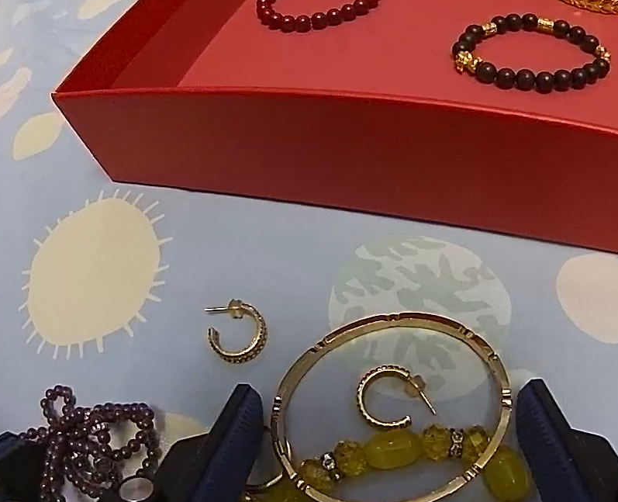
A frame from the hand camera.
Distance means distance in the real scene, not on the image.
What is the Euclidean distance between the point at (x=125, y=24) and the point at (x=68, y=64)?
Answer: 12.1 cm
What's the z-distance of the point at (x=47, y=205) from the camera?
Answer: 18.9 cm
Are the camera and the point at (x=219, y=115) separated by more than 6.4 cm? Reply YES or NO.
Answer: YES
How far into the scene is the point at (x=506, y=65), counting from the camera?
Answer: 17.9 cm
